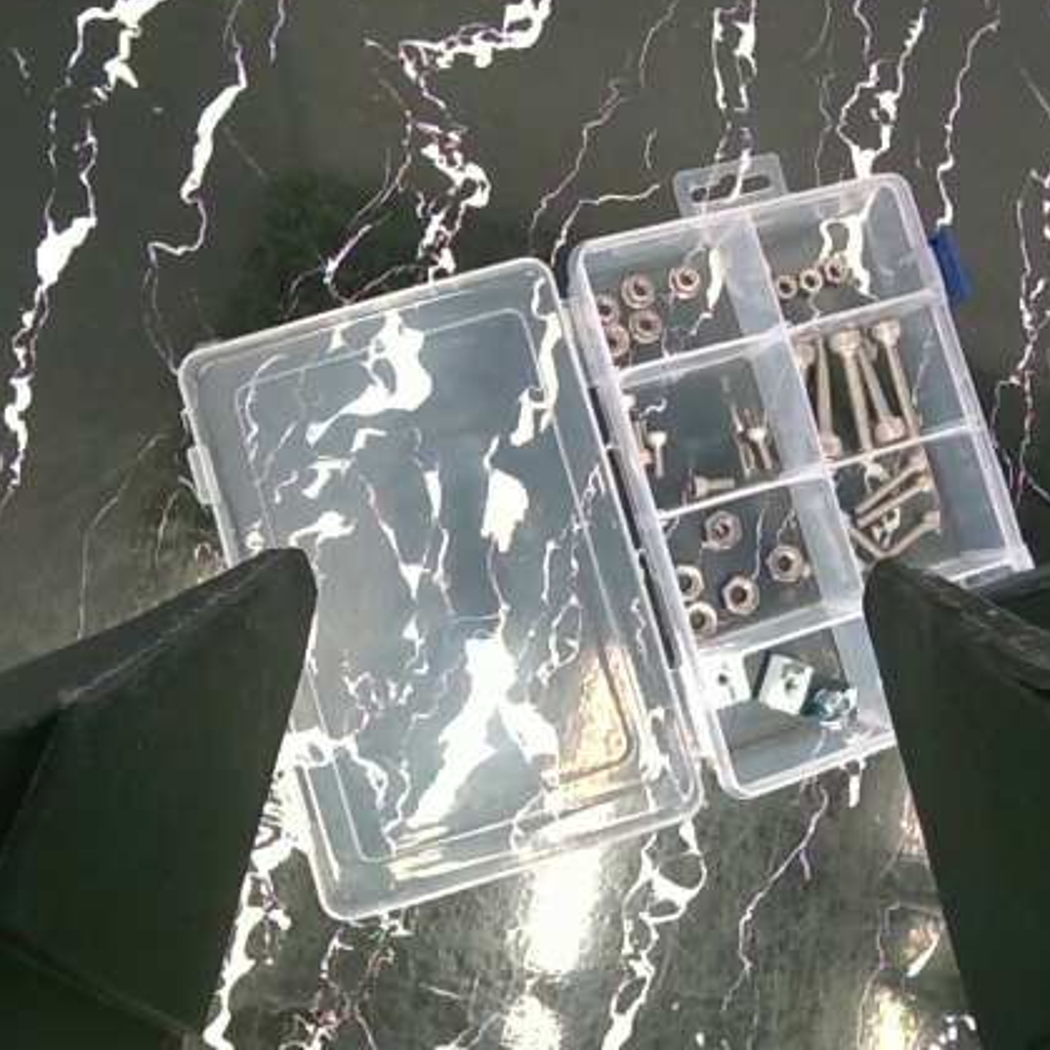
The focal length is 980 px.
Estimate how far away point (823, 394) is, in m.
0.38
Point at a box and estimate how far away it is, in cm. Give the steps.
Pixel: (530, 667)
Endpoints: (528, 262), (699, 805)
Span in the image = sqrt((699 - 528)^2 + (805 - 262)^2) = 569 px
Real span: about 21.1 cm
Distance = focal length * real span / span in the image = 980 * 21.1 / 569 = 36.3 cm
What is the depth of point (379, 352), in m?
0.36
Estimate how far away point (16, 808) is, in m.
0.07
